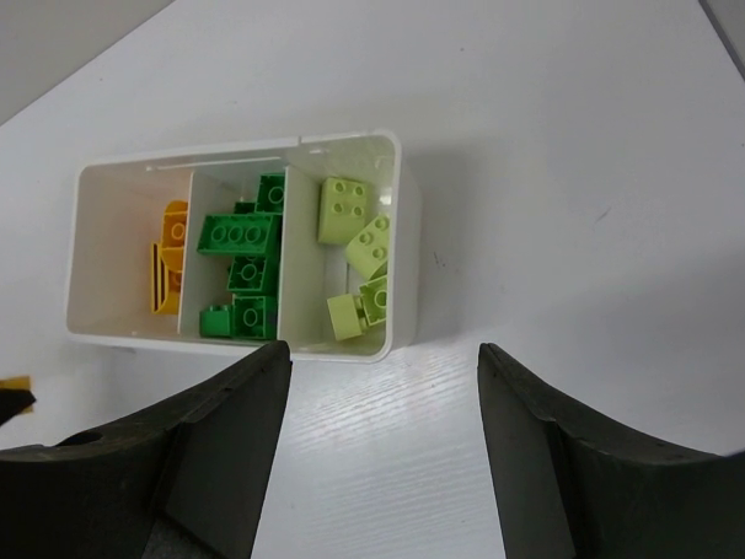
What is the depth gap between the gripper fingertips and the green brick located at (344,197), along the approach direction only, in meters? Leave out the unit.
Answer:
0.210
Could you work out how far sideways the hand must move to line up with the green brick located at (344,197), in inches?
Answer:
left by 1.5
